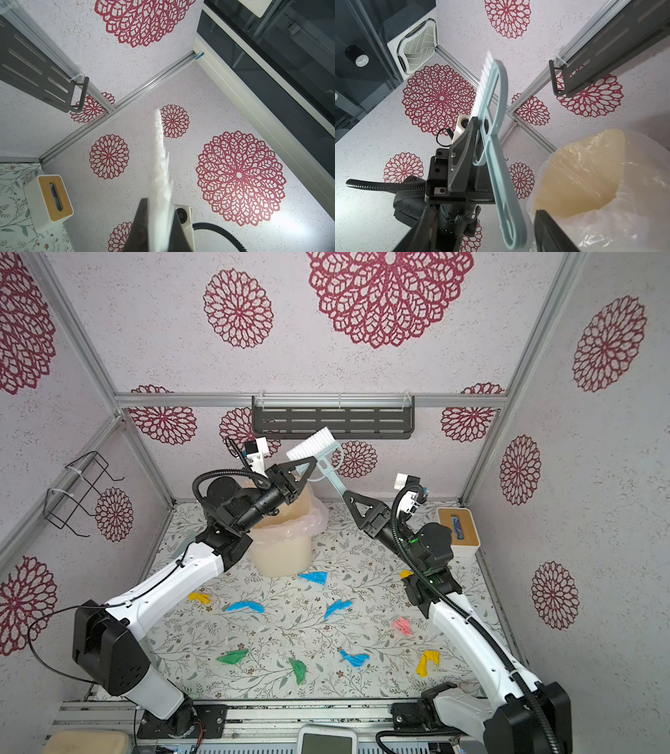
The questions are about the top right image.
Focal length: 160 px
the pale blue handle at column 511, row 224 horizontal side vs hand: right
